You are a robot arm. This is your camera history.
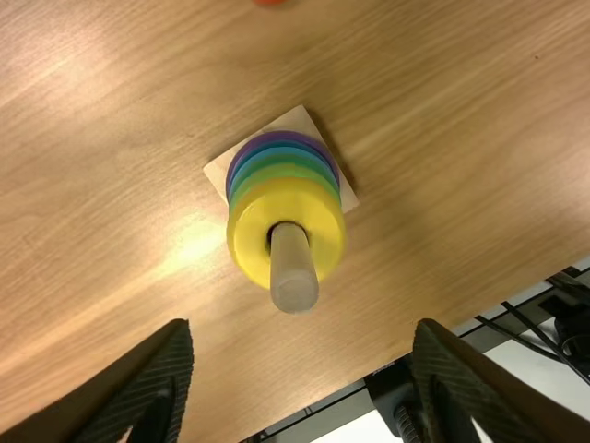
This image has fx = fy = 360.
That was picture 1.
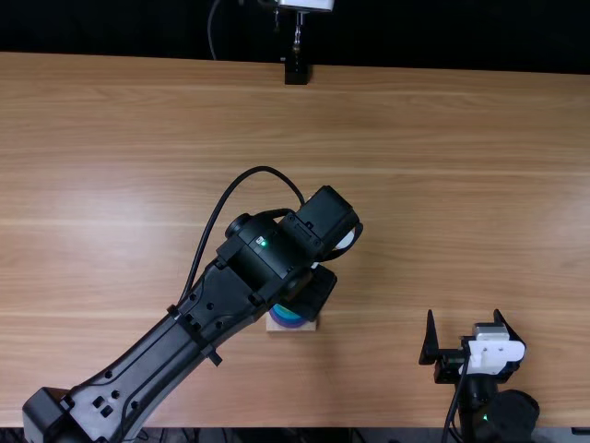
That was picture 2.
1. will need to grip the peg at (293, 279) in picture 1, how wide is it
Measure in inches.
Roughly 0.6 inches.
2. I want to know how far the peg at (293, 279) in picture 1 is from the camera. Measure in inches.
That's 4.5 inches.
